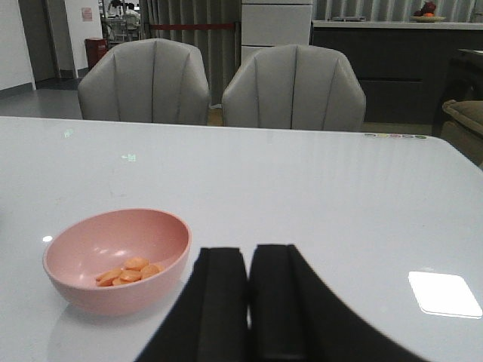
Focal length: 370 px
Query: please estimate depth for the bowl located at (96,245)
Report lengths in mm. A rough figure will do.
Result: The bowl located at (96,245) has a depth from the camera of 406 millimeters.
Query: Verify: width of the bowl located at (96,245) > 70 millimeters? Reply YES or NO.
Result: YES
